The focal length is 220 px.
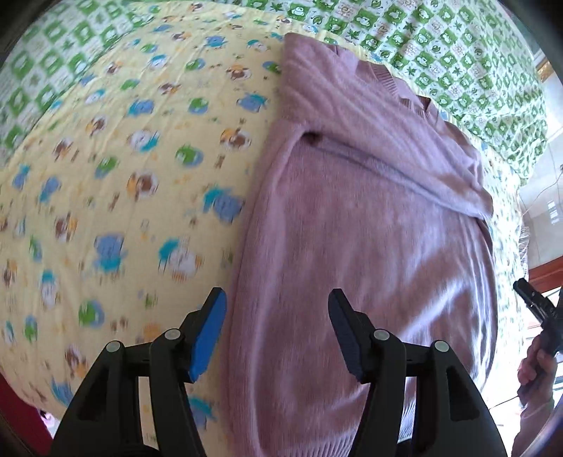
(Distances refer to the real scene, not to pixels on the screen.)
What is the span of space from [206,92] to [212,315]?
0.850ft

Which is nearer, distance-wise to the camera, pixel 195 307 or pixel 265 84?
pixel 195 307

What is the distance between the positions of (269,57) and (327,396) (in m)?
0.432

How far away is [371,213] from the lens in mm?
223

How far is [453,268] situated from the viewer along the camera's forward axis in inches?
9.76

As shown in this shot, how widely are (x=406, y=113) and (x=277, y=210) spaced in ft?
0.961

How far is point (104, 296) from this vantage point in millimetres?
133

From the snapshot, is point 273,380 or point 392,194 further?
point 392,194

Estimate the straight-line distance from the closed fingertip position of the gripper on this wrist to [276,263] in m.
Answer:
0.047

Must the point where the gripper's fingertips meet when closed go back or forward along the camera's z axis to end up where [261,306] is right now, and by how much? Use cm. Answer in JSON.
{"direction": "forward", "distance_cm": 3.1}

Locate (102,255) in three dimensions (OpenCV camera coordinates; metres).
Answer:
(-0.152, 0.017, 0.143)

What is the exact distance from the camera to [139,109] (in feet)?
0.624

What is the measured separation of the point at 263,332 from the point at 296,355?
3.5 cm

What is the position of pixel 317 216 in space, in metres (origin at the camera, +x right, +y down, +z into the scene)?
(0.038, -0.018, 0.202)

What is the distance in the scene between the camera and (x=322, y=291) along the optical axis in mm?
179

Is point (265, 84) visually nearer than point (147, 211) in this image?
No

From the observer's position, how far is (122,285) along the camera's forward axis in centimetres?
14.2

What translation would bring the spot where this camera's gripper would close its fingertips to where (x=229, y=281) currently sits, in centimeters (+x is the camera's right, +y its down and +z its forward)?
(-3.9, 0.3, 4.1)

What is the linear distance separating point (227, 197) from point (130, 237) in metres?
0.097

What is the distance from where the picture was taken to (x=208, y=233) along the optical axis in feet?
0.589

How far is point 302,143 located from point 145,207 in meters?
0.174

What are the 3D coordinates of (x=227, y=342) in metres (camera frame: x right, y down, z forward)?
(-0.039, 0.083, 0.151)

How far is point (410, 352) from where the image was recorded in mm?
65

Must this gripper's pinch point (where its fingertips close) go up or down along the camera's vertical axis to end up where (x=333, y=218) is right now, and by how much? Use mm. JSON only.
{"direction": "up", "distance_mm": 52}

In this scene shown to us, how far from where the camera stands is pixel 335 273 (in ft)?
0.621
